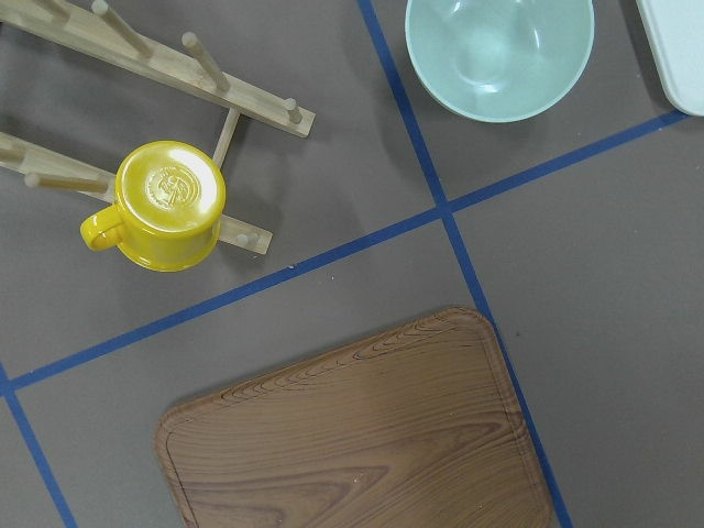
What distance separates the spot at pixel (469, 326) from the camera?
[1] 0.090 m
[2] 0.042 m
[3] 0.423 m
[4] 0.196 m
3
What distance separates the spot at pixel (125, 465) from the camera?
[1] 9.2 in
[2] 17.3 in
2
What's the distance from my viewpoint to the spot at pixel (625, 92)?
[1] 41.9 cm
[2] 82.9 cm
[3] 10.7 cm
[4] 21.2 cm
1
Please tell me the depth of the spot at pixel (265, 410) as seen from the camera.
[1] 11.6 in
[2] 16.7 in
2
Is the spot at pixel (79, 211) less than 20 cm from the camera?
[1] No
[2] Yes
1
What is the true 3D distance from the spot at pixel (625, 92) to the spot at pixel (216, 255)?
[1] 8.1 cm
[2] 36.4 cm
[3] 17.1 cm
2
